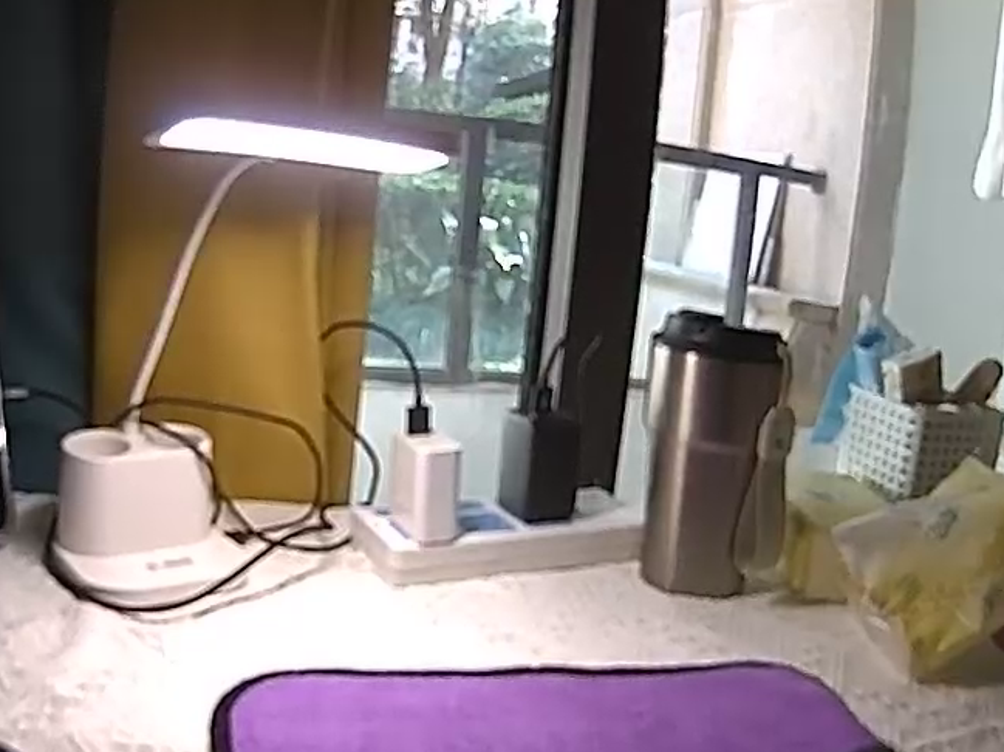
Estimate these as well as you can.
Operator: In a horizontally flipped copy of this image, which side of the steel tumbler would the lit desk lamp be on, right or left?
Robot: right
Operator: Suppose a bug flipped the camera feed horizontally. Would the lit desk lamp then show up to the right or left of the steel tumbler?
Robot: right
